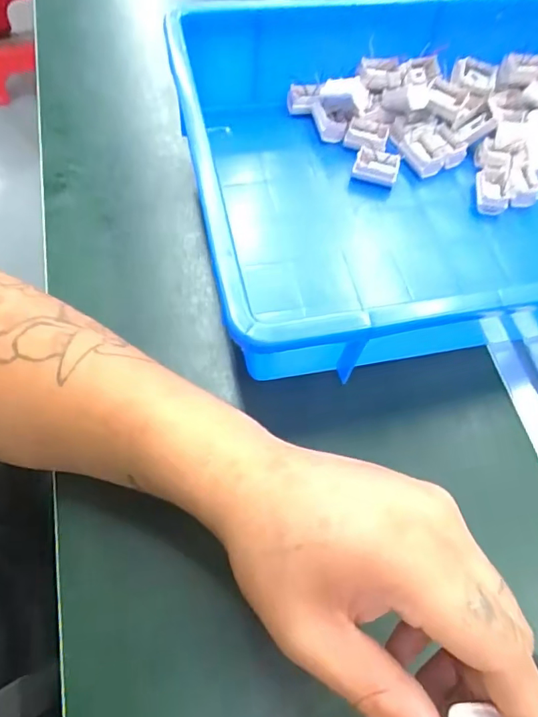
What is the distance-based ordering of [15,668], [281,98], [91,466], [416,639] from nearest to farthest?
[416,639], [91,466], [15,668], [281,98]

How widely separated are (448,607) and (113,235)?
0.349 m

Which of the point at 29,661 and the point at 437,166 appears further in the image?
the point at 437,166

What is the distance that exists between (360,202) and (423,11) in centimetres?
16.1

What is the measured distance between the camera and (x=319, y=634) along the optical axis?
16.6 centimetres

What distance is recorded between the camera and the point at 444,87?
0.410m

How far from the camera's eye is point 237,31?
0.372 meters

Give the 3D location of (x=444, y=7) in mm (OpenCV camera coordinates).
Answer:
(139, -280, 416)

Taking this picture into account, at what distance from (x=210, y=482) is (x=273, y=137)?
32.6 cm

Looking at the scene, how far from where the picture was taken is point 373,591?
0.158m

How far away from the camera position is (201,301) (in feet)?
1.187

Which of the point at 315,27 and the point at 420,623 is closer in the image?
the point at 420,623

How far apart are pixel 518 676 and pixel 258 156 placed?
37.8 cm

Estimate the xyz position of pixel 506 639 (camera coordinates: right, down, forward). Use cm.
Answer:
(7.4, 8.8, 15.1)

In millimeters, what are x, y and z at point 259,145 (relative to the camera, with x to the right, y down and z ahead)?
(-8, -174, 416)

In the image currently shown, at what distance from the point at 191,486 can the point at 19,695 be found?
0.715ft

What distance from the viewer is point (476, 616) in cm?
15.2

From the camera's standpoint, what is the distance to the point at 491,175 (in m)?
0.398

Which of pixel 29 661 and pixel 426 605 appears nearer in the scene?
pixel 426 605

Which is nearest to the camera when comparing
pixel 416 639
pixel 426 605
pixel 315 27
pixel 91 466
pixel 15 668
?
pixel 426 605

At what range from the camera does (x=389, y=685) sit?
0.536 feet

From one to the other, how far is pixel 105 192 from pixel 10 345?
0.670 feet

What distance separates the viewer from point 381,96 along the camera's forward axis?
422mm
